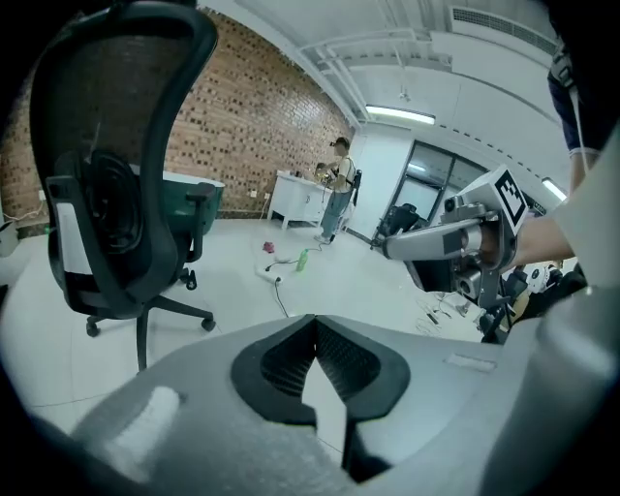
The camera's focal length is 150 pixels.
Operator: What's the range from the camera to the point at 266,243?
Robot: 1.47 metres from the camera.
Operator: I'd like the distance from the camera to the point at 390,119.
Robot: Estimated at 2.28 metres.
Operator: Could you estimate how much farther the point at 441,192 is from the camera than the point at 244,141?
Robot: Depth difference is 0.88 metres.
Operator: Is the gap between the camera and the point at 279,270 smaller than 2 metres?
Robot: yes
